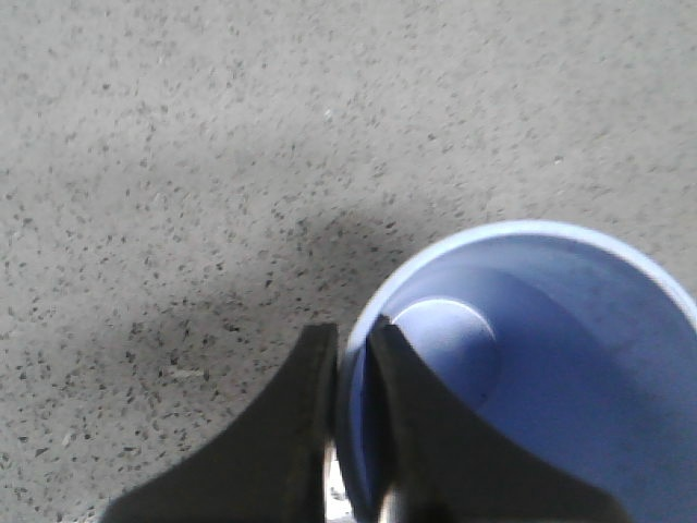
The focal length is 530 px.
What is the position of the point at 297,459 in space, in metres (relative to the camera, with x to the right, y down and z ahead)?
(-0.007, 0.028, 0.068)

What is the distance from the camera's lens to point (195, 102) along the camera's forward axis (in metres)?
0.228

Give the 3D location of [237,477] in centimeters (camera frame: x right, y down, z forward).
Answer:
(-1.3, 2.9, 6.4)

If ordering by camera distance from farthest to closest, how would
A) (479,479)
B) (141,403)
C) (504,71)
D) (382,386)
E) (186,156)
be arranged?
1. (504,71)
2. (186,156)
3. (141,403)
4. (382,386)
5. (479,479)

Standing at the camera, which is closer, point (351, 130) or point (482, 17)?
point (351, 130)

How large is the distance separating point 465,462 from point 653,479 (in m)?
0.087

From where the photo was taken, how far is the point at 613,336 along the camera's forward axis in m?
0.142

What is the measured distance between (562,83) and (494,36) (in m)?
0.041

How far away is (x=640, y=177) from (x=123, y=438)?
258 millimetres

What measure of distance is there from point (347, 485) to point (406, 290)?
0.071 m

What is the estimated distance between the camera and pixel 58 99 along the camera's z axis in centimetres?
21.7

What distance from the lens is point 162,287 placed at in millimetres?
209

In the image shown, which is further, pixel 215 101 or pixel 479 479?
pixel 215 101

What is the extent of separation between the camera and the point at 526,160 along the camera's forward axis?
0.255m

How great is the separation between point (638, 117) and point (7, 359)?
0.985ft

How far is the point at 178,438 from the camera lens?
0.198 metres

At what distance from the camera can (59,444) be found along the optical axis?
7.49 inches

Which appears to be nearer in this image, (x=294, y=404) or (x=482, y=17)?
(x=294, y=404)

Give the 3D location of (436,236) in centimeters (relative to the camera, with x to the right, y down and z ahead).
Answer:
(3.9, 0.0, 23.7)

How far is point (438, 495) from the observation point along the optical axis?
6.1 cm

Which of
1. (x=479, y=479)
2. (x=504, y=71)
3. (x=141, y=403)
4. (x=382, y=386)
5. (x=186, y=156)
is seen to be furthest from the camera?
(x=504, y=71)

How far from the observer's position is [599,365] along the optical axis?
0.485 ft

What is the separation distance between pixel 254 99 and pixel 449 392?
179mm
